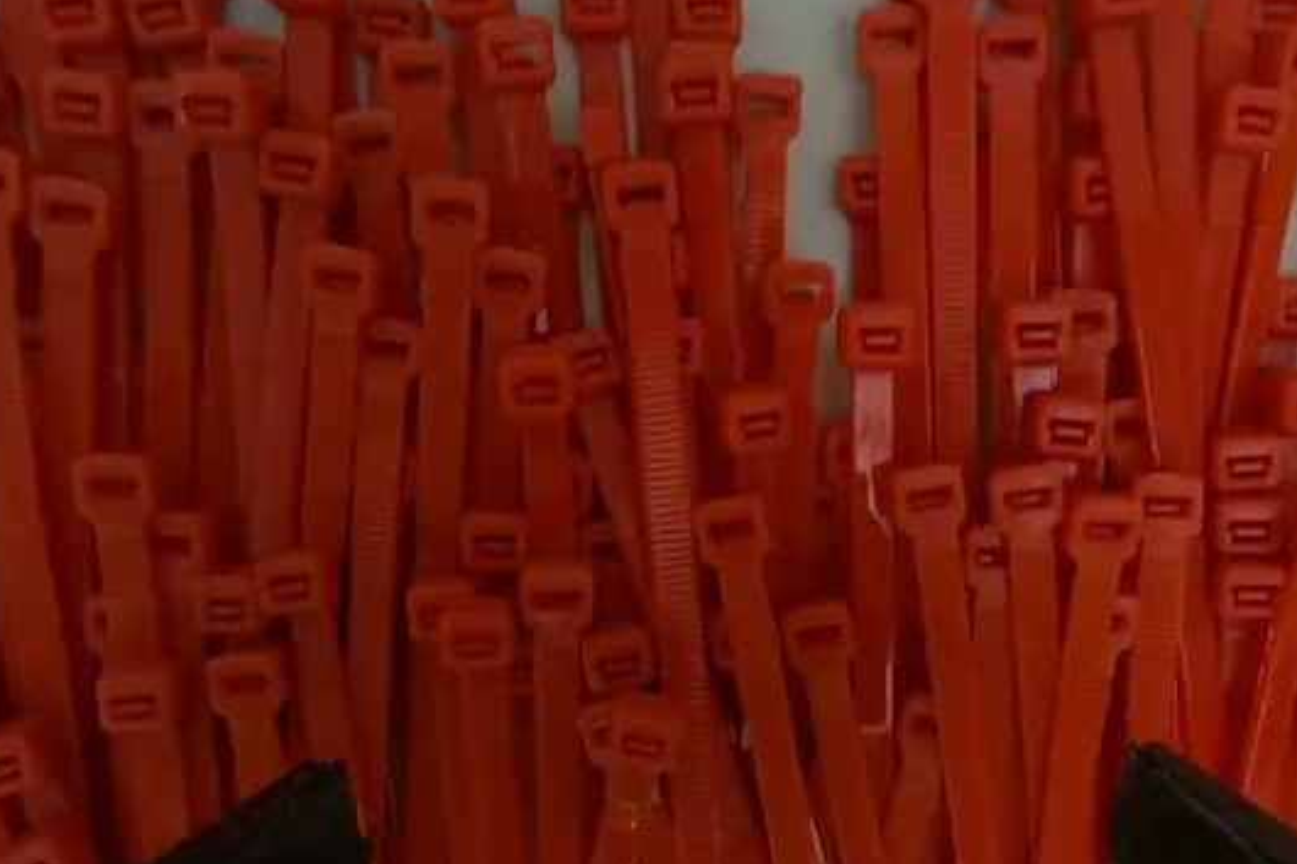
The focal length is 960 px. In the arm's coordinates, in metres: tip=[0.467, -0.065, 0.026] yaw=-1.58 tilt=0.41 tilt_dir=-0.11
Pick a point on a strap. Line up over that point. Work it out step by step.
Strap: pixel (931, 495)
Where the gripper would land: (723, 698)
Offset right in the picture ≈ 0.028 m
Offset up in the picture ≈ 0.027 m
Picture right, in the arm's axes = (cos(yaw), sin(yaw)) = (cos(-1.58), sin(-1.58)) = (-0.009, -1.000)
Picture up, in the arm's axes = (-sin(yaw), cos(yaw)) = (1.000, -0.009)
Move = offset right × picture right + offset up × picture up = 0.028 × (-0.009, -1.000) + 0.027 × (1.000, -0.009) = (0.027, -0.028) m
New position = tip + move = (0.467, -0.065) + (0.027, -0.028) = (0.494, -0.093) m
Distance to move = √(0.027² + (-0.028)²) = 0.039 m
Lined up before the move (within 0.02 m)? 0.039 ≥ 0.02, so no
